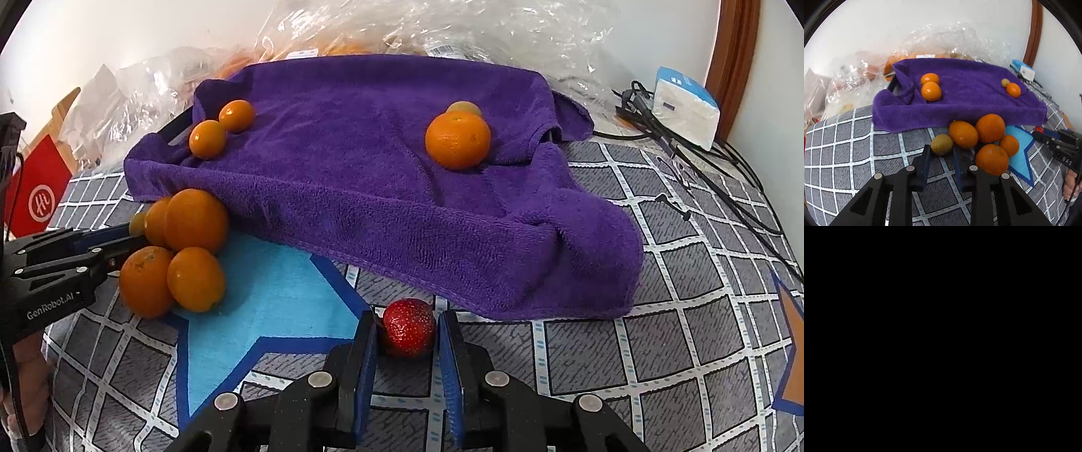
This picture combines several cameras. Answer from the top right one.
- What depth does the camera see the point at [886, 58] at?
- 225 millimeters
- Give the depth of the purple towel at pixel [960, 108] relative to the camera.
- 127 millimeters
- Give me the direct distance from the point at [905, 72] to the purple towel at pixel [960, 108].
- 166 millimeters
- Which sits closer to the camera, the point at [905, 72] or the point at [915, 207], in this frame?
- the point at [915, 207]
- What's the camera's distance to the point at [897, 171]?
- 104 millimeters
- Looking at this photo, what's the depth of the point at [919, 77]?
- 234 millimeters
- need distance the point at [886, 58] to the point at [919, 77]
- 119 millimeters
